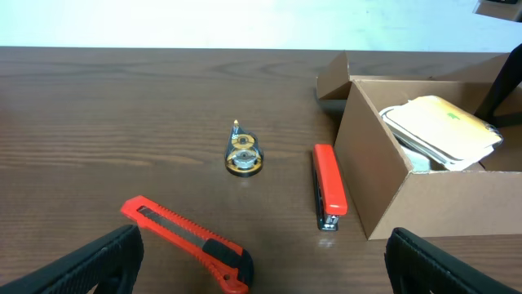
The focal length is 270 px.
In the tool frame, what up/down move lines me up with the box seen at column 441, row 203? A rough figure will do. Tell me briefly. Go 66 mm down.
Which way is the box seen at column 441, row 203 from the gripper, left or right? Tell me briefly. That's right.
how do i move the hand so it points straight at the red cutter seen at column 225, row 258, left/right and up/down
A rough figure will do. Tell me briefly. I'd say 32 mm to the left and 110 mm down.
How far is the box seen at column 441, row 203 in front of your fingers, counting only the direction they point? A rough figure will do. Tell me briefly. Close to 105 mm.
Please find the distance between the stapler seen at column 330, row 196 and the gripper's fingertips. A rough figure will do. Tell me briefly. Something like 157 mm.
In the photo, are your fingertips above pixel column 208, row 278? Yes.
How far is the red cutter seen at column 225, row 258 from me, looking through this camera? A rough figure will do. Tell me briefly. 223 mm, roughly.
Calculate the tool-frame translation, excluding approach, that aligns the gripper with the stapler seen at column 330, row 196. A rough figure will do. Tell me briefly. Go 61 mm to the right and 73 mm down.
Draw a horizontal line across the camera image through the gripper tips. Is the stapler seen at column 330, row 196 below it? No.
